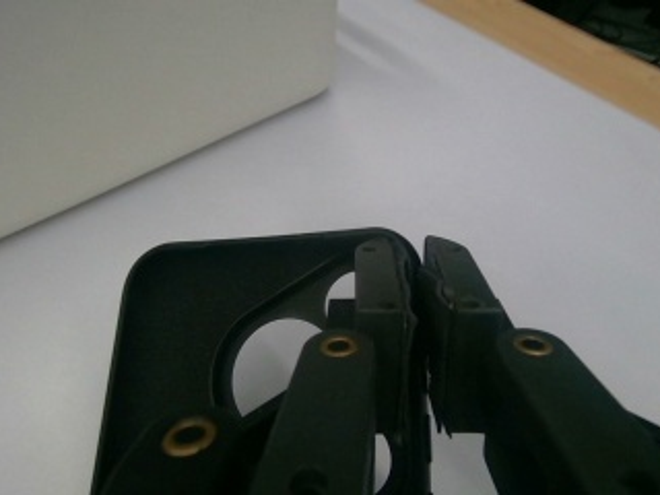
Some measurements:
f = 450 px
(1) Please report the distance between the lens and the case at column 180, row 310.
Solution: roughly 9.7 cm
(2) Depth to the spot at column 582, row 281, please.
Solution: roughly 18.2 cm
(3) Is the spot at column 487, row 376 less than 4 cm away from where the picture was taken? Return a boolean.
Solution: false
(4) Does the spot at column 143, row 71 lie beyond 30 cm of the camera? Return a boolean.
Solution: false
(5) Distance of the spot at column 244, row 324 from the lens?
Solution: roughly 9.6 cm
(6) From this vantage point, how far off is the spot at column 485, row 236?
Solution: roughly 19.6 cm
